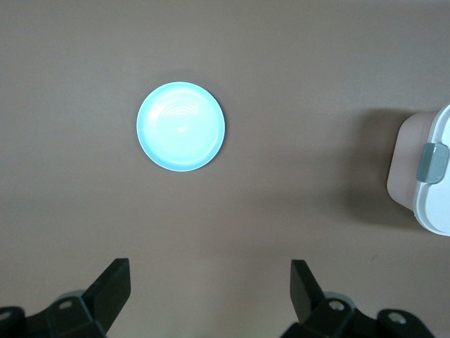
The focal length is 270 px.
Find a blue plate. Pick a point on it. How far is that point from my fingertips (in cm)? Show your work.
Where the fingertips would meet: pixel (210, 275), depth ~ 16.4 cm
Blue plate: pixel (180, 126), depth ~ 57.8 cm
Ahead = object depth - fingertip depth = 57.8 - 16.4 = 41.4 cm
Right of the fingertips ~ -8.9 cm
Down from the fingertips ~ -15.9 cm
Distance = sqrt(ahead**2 + right**2 + down**2) = sqrt(41.4**2 + (-8.9)**2 + (-15.9)**2) = 45.2 cm
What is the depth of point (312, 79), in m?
0.569
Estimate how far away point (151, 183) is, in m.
0.607
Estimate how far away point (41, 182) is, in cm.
60.9
